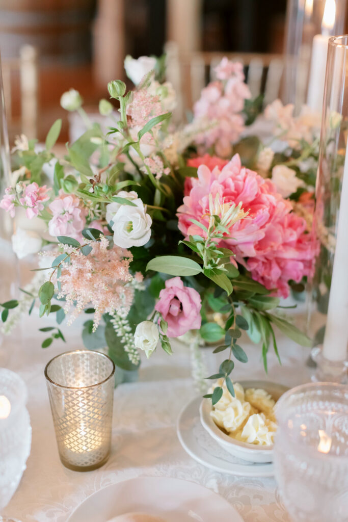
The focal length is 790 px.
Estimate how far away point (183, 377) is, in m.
0.929
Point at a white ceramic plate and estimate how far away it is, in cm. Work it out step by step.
Position in the image: (212, 448)
Opposite edges: (177, 420), (271, 476)
Size in pixels = √((271 - 177)² + (476 - 420)²) = 109 px
True size ≈ 11.0 cm
Distance from the camera = focal length · true size / size in pixels = 790 · 11.0 / 109 = 79.7 cm
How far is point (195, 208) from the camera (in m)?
0.788
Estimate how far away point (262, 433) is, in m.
0.769
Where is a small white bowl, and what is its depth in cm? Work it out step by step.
Position in the image: (232, 442)
Opposite edges: (229, 452), (263, 381)
Size in pixels = √((263 - 229)² + (452 - 381)²) = 79 px
True size ≈ 7.8 cm
Distance from the camera = focal length · true size / size in pixels = 790 · 7.8 / 79 = 78.0 cm
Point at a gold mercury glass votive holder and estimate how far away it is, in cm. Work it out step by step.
Position in the image: (81, 407)
Opposite edges: (78, 349), (85, 471)
Size in pixels = √((85 - 78)² + (471 - 349)²) = 122 px
True size ≈ 12.0 cm
Distance from the camera = focal length · true size / size in pixels = 790 · 12.0 / 122 = 77.7 cm
